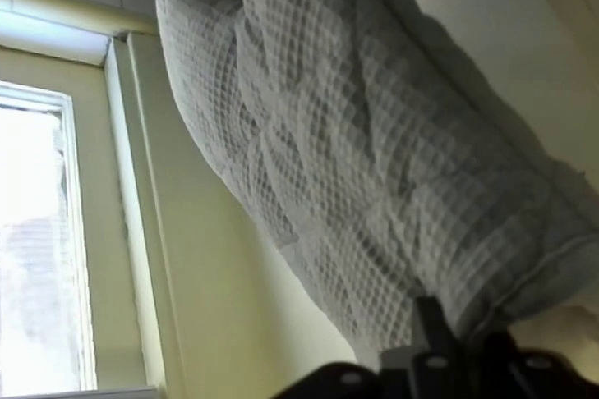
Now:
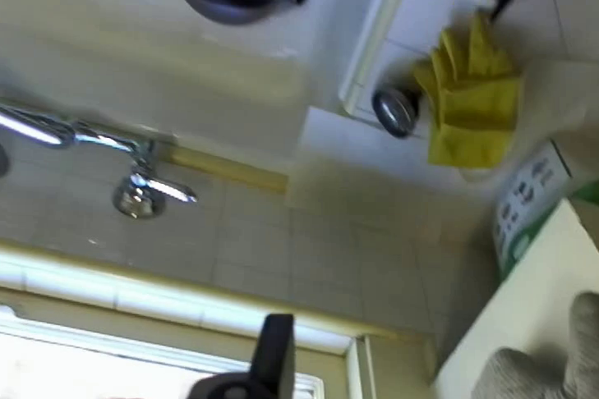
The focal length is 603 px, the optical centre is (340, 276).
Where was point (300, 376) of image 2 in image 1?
[40, 92]
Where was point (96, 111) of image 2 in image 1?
out of view
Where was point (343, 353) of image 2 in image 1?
[100, 62]
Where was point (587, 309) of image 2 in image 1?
out of view
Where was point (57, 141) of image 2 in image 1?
out of view
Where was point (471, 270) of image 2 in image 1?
out of view
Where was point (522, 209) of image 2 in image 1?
out of view
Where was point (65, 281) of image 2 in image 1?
out of view
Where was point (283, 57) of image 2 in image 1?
out of view
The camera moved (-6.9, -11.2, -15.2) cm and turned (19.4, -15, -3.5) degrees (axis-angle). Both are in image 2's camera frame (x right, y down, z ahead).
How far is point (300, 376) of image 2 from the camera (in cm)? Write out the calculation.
Match in image 1: (40, 92)
Lens distortion: small
With the camera's turn undone = (40, 92) rotated by (-19.4, 15, 3.5) degrees = (232, 298)
Disparity in y = 298 − 376 = -78 px
Pixels from centre = 298 − 276 = 22 px
Depth = (focal length × move down − pixels from centre × move ahead) / disparity = (603 × (-11.2) − 22 × (-15.2)) / (-78) = (-6753.6 − (-334.4)) / (-78) = -6419.2 / (-78) = 82.3 cm
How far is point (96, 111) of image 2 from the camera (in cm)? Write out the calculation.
Match in image 1: out of view, so can't triangulate
Depth by eye ≈ 89.8 cm
